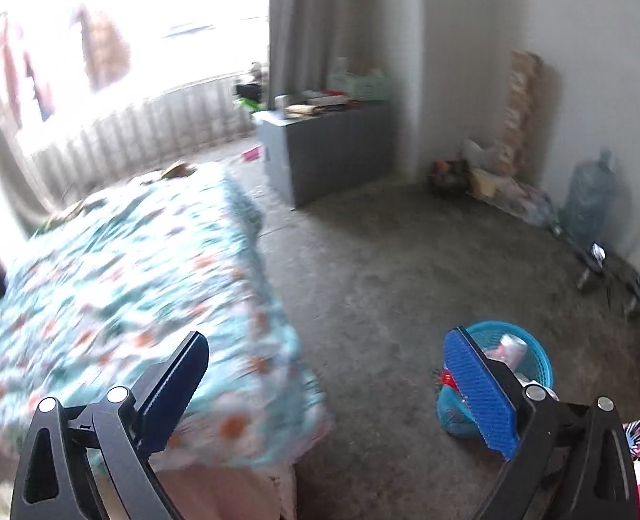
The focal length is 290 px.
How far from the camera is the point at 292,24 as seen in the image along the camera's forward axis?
1053 mm

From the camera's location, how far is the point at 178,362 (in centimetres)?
8.5

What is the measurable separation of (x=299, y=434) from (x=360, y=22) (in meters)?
1.729

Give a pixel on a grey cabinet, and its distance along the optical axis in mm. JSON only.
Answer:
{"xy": [328, 152], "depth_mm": 1285}

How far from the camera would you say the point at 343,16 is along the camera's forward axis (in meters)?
1.120

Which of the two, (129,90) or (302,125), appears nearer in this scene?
(302,125)

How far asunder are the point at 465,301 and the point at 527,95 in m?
1.083

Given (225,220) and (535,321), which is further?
(535,321)

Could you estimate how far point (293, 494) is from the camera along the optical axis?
1.599 feet

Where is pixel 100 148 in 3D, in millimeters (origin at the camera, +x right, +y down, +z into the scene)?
(-1808, -903, 1777)

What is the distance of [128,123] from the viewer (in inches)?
70.76

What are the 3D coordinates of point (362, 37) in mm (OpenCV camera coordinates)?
(228, -1207, 1242)

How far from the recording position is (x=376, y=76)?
1223 millimetres

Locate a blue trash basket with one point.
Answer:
(513, 366)

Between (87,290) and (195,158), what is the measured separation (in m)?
2.082

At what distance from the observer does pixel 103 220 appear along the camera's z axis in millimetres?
447

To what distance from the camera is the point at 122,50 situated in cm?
121.2

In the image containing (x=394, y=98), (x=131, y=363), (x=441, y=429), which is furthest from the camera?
(x=394, y=98)

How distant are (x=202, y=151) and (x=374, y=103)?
5.149 ft
